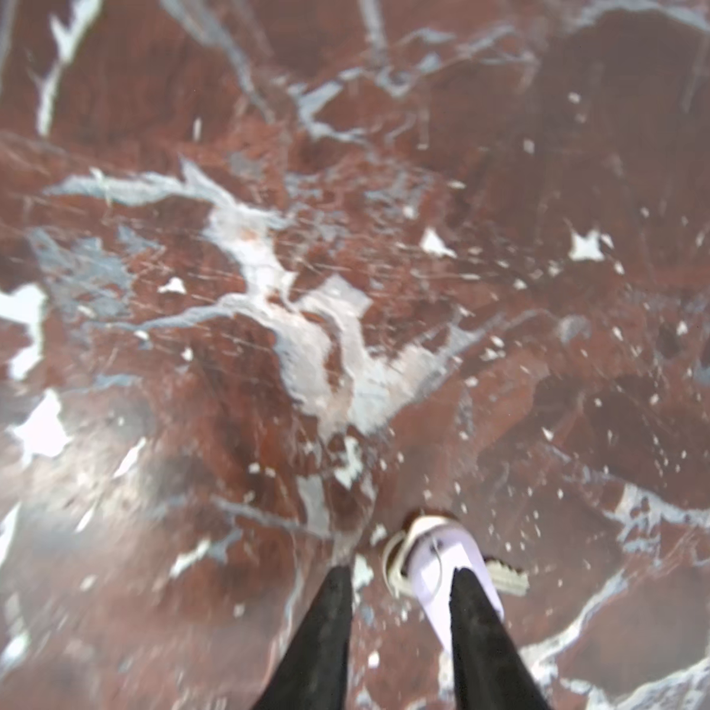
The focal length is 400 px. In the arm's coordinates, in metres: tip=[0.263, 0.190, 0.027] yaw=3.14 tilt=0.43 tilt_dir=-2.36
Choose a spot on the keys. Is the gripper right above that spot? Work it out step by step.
Keys: at (436, 557)
Spot straight below the gripper: (370, 537)
Gap right in the image ≈ 0.019 m
Gap up in the image ≈ -0.008 m
Image right, in the arm's axes = (cos(yaw), sin(yaw)) = (cos(3.14), sin(3.14)) = (-1.000, 0.002)
Image up, in the arm's axes = (-sin(yaw), cos(yaw)) = (-0.002, -1.000)
Move = gap right * image right + gap up * image up = 0.019 * (-1.000, 0.002) + (-0.008) * (-0.002, -1.000) = (-0.019, 0.008) m
New position = tip + move = (0.263, 0.190) + (-0.019, 0.008) = (0.244, 0.198) m
Length of the move = sqrt((-0.019)^2 + 0.008^2) = 0.021 m
Lined up (within 0.02 m)? 0.021 >= 0.02, so no
